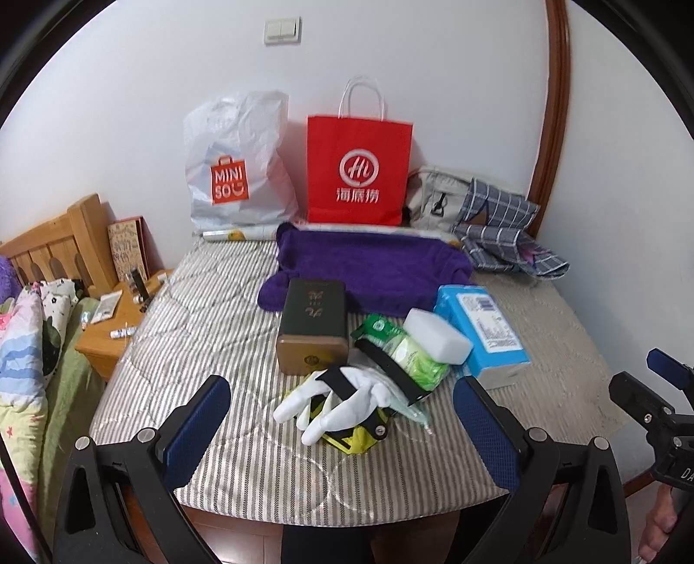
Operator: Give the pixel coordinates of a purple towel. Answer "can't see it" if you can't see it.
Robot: <369, 264>
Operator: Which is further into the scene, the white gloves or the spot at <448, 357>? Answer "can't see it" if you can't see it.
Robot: The spot at <448, 357>.
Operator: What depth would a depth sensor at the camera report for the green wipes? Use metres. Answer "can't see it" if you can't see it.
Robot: 0.316 m.
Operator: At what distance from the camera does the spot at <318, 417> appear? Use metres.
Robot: 0.239 m.
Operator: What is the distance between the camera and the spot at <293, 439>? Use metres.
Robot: 0.258 m.
